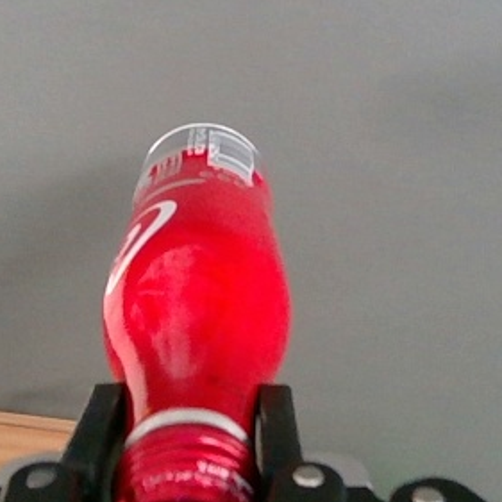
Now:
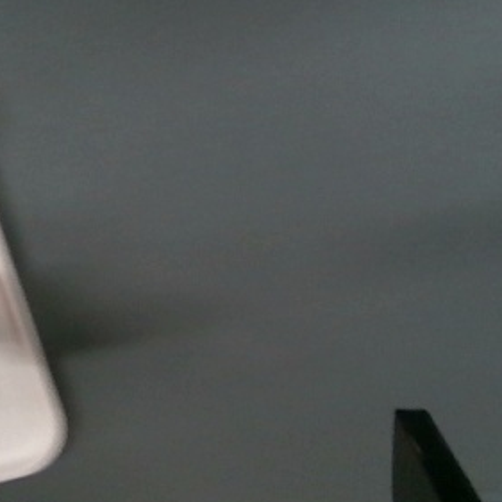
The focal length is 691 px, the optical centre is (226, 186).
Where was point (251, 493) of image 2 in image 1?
hidden
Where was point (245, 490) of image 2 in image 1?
hidden
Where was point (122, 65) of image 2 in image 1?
out of view
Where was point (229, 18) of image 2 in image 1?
out of view
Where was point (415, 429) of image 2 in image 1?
on the gripper
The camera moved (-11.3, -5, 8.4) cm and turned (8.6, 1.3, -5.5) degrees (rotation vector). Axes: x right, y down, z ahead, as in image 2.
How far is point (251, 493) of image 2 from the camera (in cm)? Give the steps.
Match in image 1: hidden, so can't triangulate
Depth ≈ 45.8 cm
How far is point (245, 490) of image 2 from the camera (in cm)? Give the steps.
Match in image 1: hidden, so can't triangulate
Depth ≈ 45.8 cm
